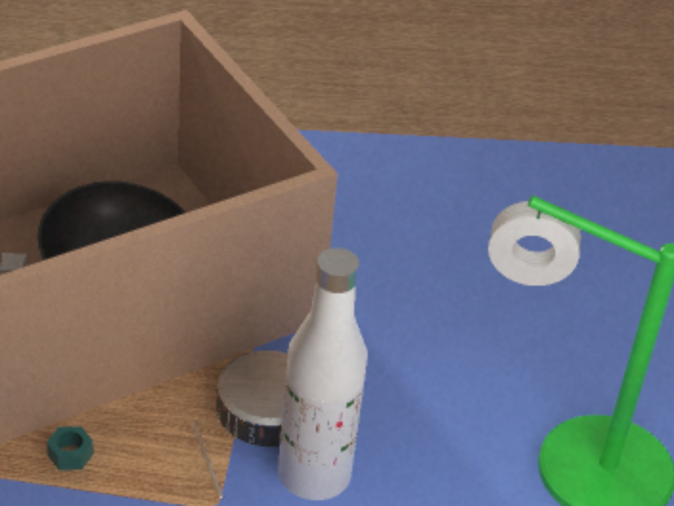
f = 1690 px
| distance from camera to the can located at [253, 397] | 137 cm. |
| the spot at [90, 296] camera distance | 131 cm. |
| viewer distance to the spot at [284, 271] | 142 cm. |
